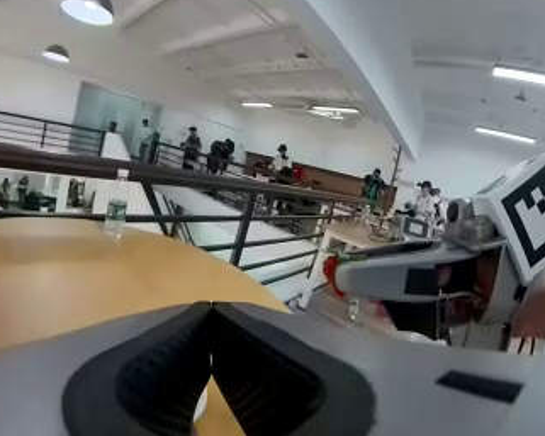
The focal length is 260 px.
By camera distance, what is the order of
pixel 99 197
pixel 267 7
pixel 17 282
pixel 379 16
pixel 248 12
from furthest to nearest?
pixel 99 197 > pixel 248 12 > pixel 267 7 > pixel 379 16 > pixel 17 282

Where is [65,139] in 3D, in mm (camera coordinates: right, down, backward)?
(-4662, -1682, -4410)

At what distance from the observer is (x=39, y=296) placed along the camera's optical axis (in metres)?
0.38

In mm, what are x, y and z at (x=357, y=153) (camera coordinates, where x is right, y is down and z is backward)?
(2134, -1535, -6274)

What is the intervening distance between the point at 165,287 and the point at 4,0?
6777mm

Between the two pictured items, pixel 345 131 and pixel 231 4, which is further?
pixel 345 131

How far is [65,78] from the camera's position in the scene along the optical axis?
3.96 meters

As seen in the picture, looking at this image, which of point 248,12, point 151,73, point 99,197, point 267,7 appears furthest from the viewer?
point 151,73

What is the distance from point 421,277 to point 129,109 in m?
7.10

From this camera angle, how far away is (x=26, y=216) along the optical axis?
2.001 ft

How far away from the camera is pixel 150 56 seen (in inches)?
204.92

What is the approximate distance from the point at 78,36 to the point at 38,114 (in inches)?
81.00

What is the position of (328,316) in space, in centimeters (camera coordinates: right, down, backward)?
(50.3, 86.0, -227.4)

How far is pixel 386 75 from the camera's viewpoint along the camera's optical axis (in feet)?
9.40

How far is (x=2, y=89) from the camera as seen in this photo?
2.97 metres

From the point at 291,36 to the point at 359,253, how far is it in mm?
4915

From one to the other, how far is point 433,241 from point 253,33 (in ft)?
16.71

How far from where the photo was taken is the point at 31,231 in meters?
0.55

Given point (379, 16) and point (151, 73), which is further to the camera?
point (151, 73)

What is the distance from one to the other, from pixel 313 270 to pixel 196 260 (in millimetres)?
1580

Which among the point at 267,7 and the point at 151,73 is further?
the point at 151,73

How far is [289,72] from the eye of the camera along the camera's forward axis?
5388 mm

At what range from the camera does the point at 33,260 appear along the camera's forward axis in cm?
45.5
